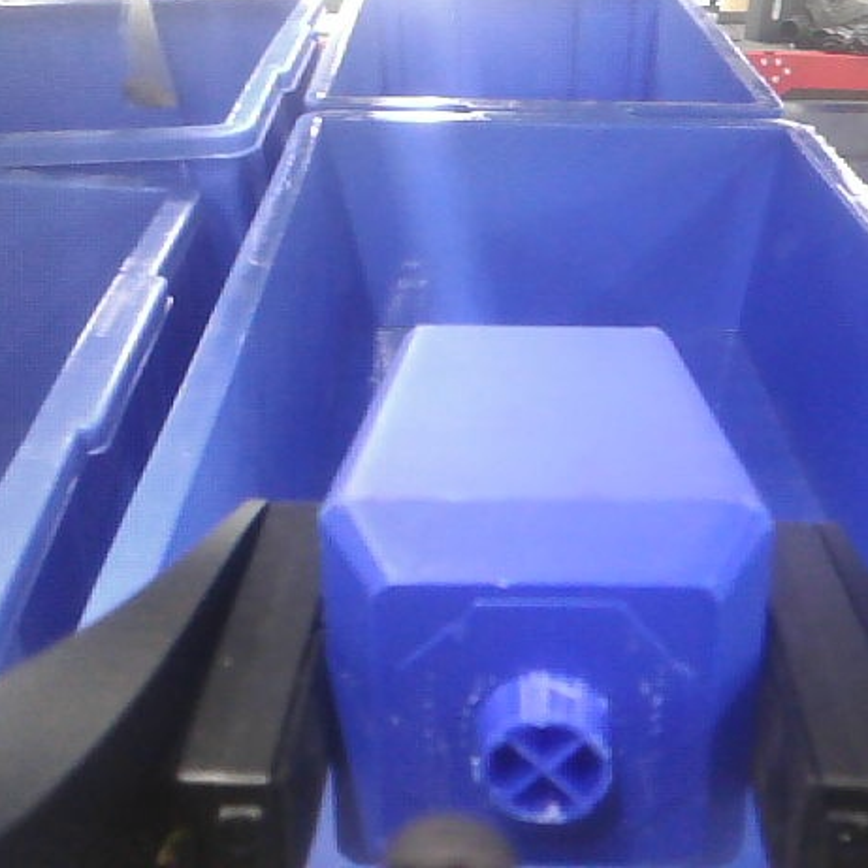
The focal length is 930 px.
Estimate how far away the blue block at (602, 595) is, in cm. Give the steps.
Actual size ≈ 4.1 cm
Opposite edges: (325, 591), (767, 598)
Size in pixels = √((767 − 325)² + (598 − 591)²) = 442 px
Depth = focal length × actual size / size in pixels = 930 × 4.1 / 442 = 8.6 cm
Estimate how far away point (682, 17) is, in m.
0.938
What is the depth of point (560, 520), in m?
0.083
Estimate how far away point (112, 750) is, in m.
0.065
